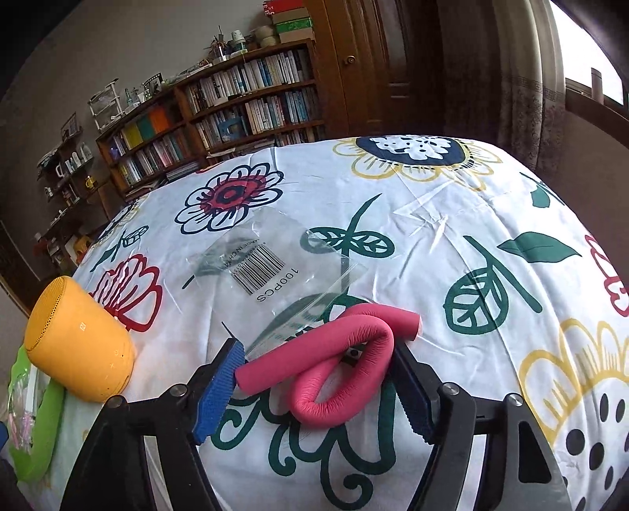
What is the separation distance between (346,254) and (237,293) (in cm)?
8.1

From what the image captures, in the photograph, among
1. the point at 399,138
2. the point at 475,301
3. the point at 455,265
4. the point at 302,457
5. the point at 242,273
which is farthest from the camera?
the point at 399,138

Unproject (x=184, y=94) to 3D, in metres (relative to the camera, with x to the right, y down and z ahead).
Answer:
(-0.789, -1.094, 0.978)

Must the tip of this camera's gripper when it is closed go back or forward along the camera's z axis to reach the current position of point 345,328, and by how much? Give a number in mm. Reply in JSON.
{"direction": "back", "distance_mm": 23}

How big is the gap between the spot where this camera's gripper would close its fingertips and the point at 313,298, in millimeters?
31

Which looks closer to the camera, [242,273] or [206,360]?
[206,360]

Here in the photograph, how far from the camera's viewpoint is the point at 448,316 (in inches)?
4.94

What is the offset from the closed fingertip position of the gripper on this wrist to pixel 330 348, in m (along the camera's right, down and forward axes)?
(0.005, -0.005, -0.026)

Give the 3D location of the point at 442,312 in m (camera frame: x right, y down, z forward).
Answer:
(0.074, 0.021, 0.128)

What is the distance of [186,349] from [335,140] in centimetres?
33.4

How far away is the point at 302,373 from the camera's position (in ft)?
0.357

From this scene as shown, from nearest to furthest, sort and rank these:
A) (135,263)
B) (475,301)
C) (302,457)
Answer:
(302,457) < (475,301) < (135,263)

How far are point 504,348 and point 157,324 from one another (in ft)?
0.784

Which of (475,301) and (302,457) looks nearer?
(302,457)

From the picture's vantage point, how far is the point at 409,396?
8.2 cm

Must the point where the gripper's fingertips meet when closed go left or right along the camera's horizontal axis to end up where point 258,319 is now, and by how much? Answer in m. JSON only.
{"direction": "left", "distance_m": 0.038}

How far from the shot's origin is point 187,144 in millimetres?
1239

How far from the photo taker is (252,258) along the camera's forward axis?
179 mm

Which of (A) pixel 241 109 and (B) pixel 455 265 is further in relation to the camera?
(A) pixel 241 109

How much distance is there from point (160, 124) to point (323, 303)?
1737 millimetres

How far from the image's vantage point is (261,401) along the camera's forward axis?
114 millimetres

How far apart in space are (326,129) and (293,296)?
1357 millimetres

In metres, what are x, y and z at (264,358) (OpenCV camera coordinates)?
(-0.024, 0.037, 0.104)

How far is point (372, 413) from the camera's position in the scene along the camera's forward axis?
3.98 inches

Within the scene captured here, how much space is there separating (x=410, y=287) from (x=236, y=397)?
121 millimetres

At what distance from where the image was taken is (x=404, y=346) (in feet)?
0.338

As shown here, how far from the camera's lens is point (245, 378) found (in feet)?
0.326
